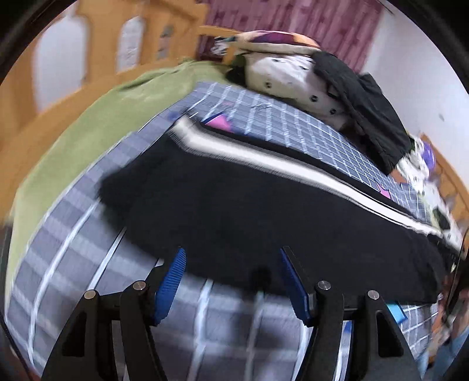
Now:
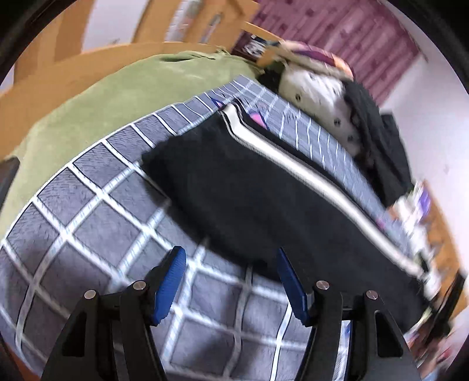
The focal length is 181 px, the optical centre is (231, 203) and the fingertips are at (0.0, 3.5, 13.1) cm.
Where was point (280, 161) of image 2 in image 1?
[245, 158]
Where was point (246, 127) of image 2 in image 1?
[201, 136]
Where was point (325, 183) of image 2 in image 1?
[302, 167]
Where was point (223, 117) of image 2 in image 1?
[170, 136]
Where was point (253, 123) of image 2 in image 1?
[212, 128]
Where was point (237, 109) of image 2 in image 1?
[188, 121]
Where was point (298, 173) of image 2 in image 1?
[268, 165]
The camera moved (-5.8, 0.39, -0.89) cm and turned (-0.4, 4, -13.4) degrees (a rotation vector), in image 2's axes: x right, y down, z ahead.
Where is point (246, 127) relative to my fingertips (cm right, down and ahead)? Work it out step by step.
Match in image 1: (201, 136)
Lens distortion: small
Corrected for the turn = (201, 136) rotated by (0.4, -4, 13.4) degrees = (205, 127)
Parallax in x = 205 − 246 = -41 px
Pixels from centre = 205 − 231 = -26 px
Depth = (focal length × move right − pixels from centre × move ahead) / parallax = (181 × (-5.8) − (-26) × (-0.89)) / (-41) = (-1049.8 − 23.14) / (-41) = -1072.94 / (-41) = 26.2 cm
Right of the camera ≈ 2.2 cm
Down from the camera ≈ -11.8 cm
Offset = (right, down, depth) − fingertips = (2.2, -11.8, 26.2) − (0.0, 3.5, 13.1) = (2.2, -15.3, 13.1) cm
Between the fingers? no
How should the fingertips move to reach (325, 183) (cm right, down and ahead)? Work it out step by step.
Match in image 1: (302, 167)
Lens distortion: too large to triangulate
Depth ≈ 28.1 cm
Right of the camera ≈ 16.1 cm
Down from the camera ≈ -3.6 cm
Offset = (right, down, depth) − fingertips = (16.1, -3.6, 28.1) − (0.0, 3.5, 13.1) = (16.1, -7.1, 15.0) cm
Between the fingers? no
